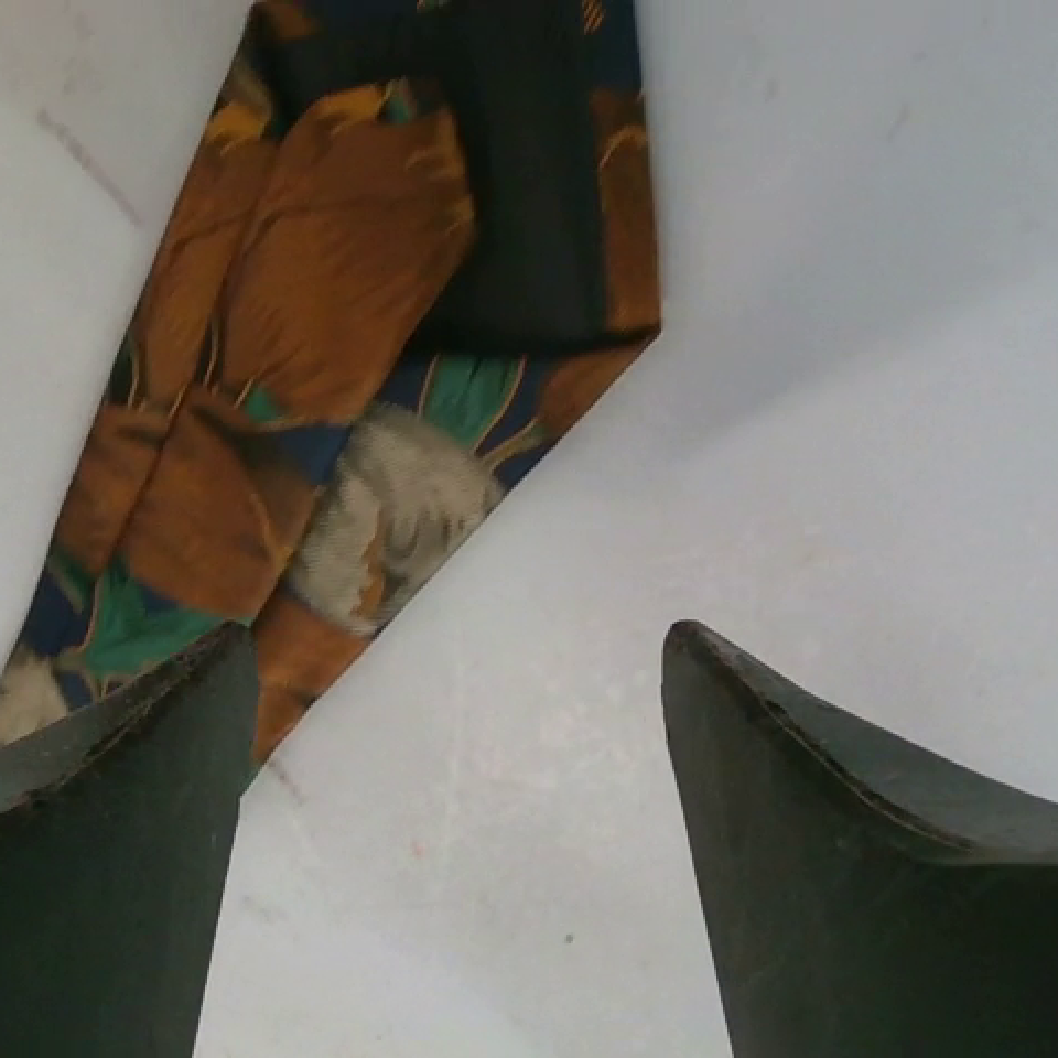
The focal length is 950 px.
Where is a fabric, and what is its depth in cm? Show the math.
Position in the image: (344, 397)
Endpoints: (138, 311), (532, 464)
Apparent span = √((532 - 138)² + (464 - 311)²) = 423 px
True span ≈ 8.0 cm
Distance = focal length × true span / apparent span = 950 × 8.0 / 423 = 18.0 cm
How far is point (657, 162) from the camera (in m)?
0.15
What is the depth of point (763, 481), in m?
0.17
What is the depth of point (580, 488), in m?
0.18
